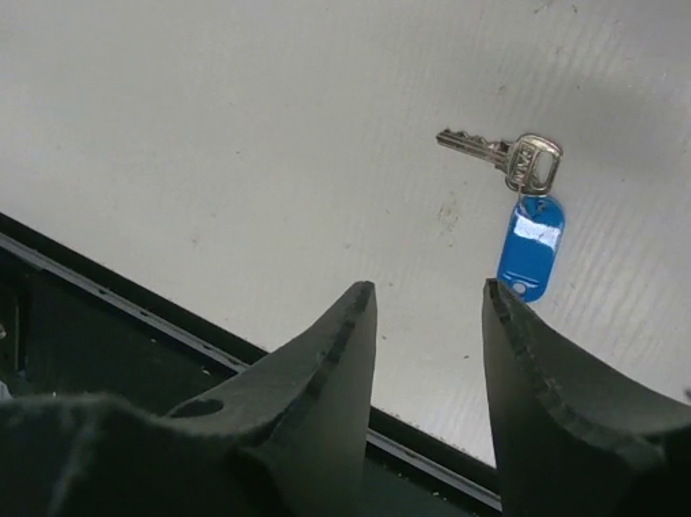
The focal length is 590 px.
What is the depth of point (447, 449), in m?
0.298
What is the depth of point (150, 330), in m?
0.348
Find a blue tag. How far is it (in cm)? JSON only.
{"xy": [539, 217], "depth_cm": 24.4}
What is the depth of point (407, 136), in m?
0.257
